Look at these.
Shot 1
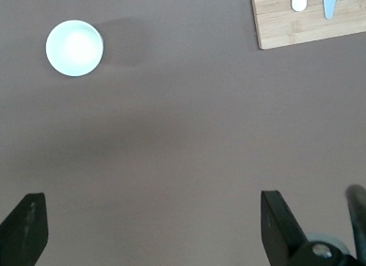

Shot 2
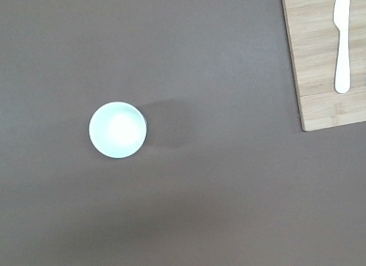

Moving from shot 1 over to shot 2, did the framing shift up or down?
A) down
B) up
B
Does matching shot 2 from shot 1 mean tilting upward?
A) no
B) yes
B
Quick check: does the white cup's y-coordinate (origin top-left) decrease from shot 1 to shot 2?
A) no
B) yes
A
